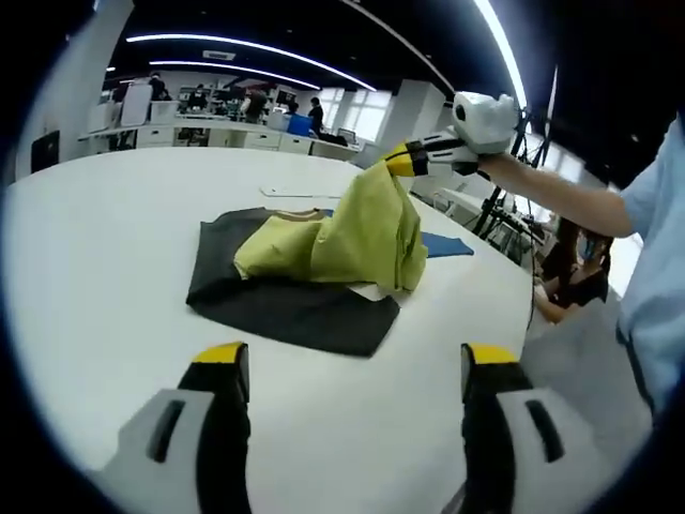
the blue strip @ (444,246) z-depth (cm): 54.4
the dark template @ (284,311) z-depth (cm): 22.3
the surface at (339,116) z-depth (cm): 560.4
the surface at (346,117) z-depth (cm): 547.6
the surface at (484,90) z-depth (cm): 274.6
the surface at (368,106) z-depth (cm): 500.7
